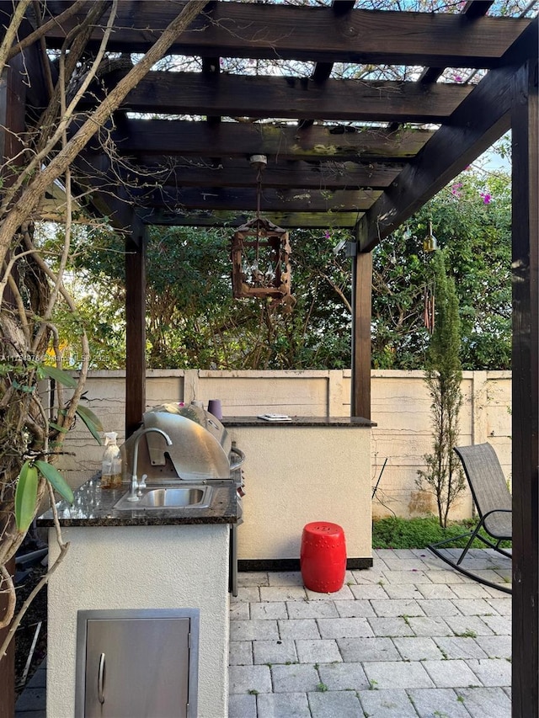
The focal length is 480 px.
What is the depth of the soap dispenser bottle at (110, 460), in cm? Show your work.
Edges: (113, 431), (111, 488)
Actual size ≈ 27.0 cm
Apparent size = √((113 − 111)² + (488 − 431)²) = 57 px
Depth = focal length × actual size ÷ apparent size = 480 × 27.0 ÷ 57 = 227.4 cm
